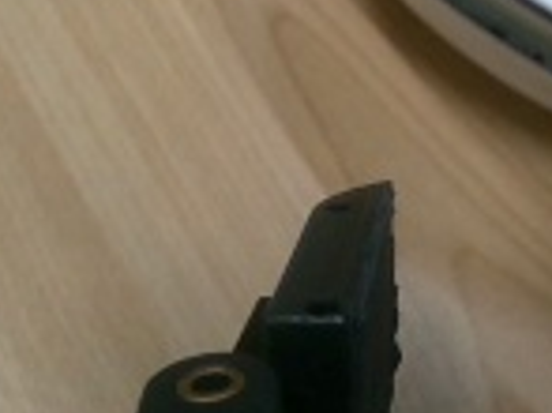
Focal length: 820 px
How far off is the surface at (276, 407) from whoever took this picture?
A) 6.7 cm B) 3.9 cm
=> A
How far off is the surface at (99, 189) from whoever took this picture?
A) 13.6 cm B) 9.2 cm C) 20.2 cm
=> A
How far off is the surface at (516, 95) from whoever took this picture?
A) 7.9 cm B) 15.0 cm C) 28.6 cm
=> B
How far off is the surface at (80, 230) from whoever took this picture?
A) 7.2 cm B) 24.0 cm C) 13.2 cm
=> C
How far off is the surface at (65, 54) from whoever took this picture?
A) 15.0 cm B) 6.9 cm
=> A
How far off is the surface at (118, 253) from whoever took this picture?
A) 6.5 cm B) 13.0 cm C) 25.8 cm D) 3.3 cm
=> B
